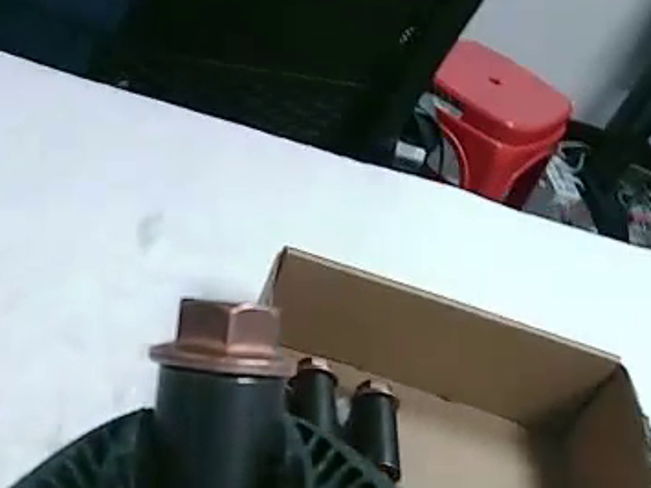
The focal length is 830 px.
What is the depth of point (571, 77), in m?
1.742
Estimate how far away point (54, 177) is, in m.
0.422
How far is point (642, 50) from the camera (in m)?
1.683
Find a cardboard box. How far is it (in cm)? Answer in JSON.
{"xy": [527, 446], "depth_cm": 36.3}
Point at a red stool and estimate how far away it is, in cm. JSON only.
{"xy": [514, 142], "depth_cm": 128.4}
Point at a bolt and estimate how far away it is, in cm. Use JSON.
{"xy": [220, 336], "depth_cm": 12.2}
